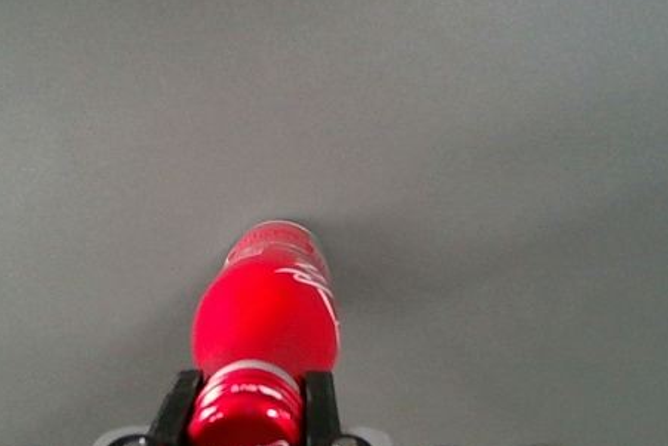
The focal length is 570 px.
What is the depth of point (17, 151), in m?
0.300
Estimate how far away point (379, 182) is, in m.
0.308
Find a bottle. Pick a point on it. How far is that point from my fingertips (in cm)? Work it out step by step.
Where the fingertips would meet: at (246, 403), depth ~ 15.5 cm
Bottle: at (267, 320), depth ~ 16.5 cm
Ahead = object depth - fingertip depth = 16.5 - 15.5 = 1.0 cm
Right of the fingertips ~ 0.5 cm
Down from the fingertips ~ -2.0 cm
Distance = sqrt(ahead**2 + right**2 + down**2) = sqrt(1.0**2 + 0.5**2 + (-2.0)**2) = 2.3 cm
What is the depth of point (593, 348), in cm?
32.1
